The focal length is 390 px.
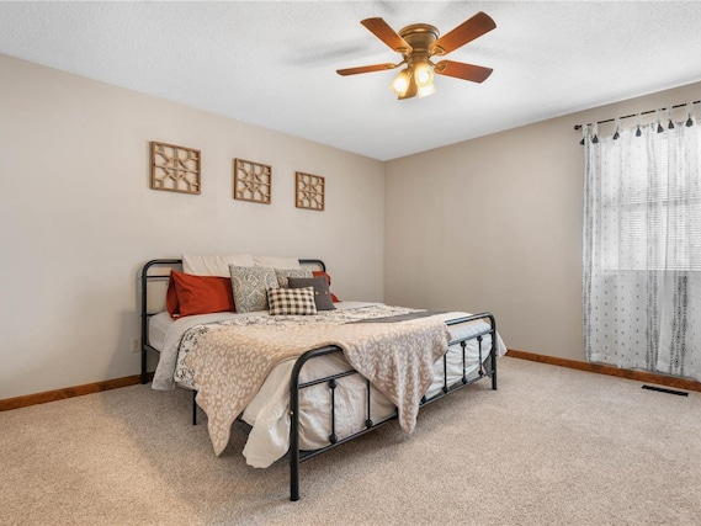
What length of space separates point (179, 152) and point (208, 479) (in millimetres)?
2753

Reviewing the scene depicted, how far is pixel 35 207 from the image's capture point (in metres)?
2.75

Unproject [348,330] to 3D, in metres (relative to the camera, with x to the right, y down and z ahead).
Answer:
(-0.02, 0.39, 2.22)

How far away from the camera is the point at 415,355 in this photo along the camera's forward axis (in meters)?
2.28

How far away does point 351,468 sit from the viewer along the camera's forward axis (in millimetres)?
1912

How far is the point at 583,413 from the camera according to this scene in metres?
2.64

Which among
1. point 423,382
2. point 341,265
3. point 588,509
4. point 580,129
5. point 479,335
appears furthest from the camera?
point 341,265

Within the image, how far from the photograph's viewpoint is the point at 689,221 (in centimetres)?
308

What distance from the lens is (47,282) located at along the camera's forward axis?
280cm

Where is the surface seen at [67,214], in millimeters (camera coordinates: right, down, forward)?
(-2138, -363, 2885)

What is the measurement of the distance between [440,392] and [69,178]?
312cm

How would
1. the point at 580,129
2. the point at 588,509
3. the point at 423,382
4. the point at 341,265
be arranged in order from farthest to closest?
1. the point at 341,265
2. the point at 580,129
3. the point at 423,382
4. the point at 588,509

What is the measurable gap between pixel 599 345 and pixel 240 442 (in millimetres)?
3198

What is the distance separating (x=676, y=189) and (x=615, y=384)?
1.67 metres

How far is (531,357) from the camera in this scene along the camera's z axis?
402 centimetres

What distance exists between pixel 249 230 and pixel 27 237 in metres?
1.79

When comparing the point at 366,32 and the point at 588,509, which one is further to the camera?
the point at 366,32

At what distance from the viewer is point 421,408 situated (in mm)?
2605

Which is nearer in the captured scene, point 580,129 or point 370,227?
point 580,129

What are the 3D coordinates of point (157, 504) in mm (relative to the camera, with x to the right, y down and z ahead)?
(-816, 1018, 1618)

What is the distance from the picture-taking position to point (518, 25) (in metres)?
2.35

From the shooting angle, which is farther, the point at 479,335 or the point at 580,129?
the point at 580,129

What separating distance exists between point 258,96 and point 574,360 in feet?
12.5
